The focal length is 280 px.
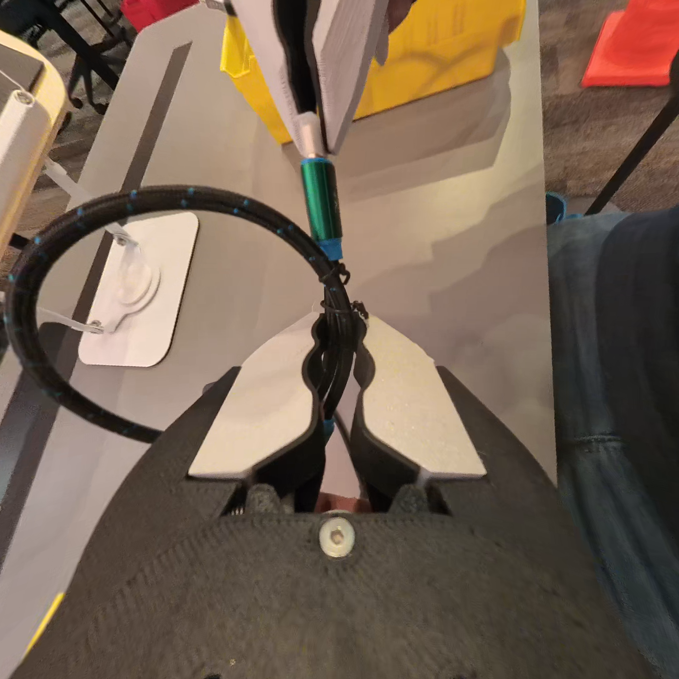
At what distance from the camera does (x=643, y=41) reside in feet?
2.893

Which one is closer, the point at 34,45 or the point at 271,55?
the point at 271,55

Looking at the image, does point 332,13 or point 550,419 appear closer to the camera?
point 332,13

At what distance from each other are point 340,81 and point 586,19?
1769 millimetres

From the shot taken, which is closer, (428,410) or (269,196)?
(428,410)

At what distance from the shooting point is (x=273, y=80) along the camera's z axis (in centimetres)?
9.7

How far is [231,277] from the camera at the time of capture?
0.359 meters

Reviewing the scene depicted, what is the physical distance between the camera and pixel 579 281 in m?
0.270

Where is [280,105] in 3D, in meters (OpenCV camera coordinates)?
(-0.020, -0.082, 0.100)

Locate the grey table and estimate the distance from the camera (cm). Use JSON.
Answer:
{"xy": [422, 257], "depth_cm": 28.5}

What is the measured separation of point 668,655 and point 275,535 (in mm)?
302

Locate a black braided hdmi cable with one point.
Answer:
(184, 192)

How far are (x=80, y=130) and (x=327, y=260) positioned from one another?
128.30 inches

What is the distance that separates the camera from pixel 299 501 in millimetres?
248

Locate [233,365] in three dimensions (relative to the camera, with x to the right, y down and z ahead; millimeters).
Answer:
(-120, 29, 322)

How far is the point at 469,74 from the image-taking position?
311mm

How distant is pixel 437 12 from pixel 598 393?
0.365m

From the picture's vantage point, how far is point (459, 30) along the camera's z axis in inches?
10.73

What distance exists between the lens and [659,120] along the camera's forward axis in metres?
0.561
